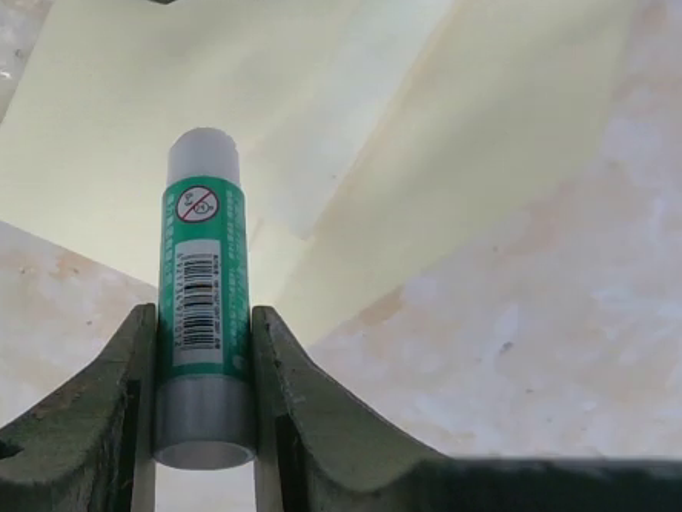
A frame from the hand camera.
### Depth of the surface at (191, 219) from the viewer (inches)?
5.6 in.

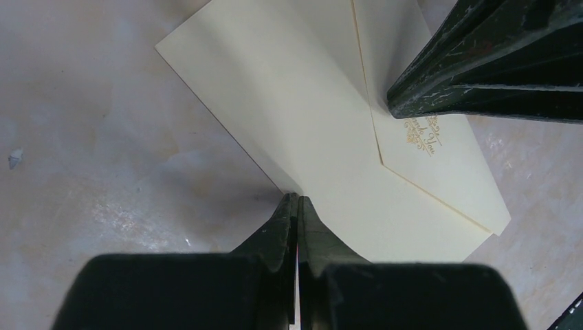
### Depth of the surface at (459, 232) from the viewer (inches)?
8.0 in.

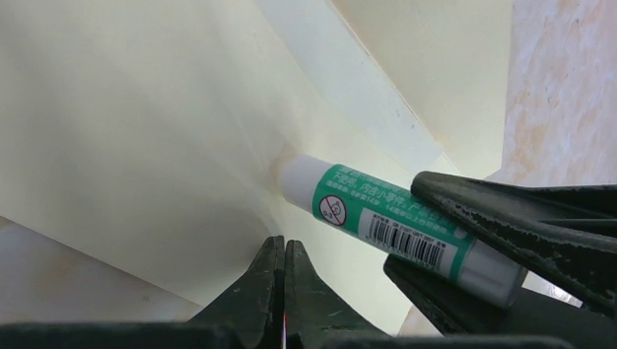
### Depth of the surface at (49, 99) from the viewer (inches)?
4.0 in.

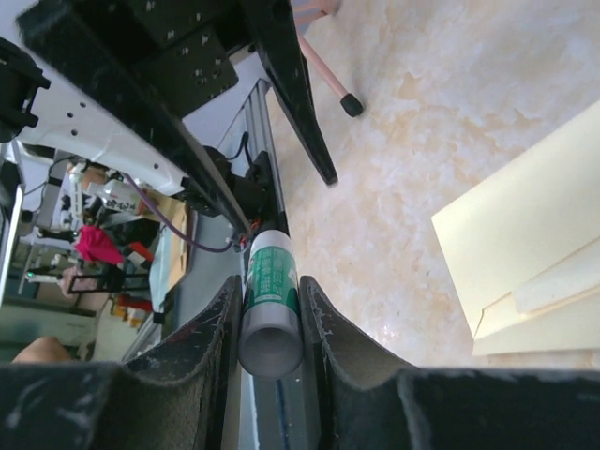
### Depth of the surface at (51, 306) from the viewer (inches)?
194.2 in.

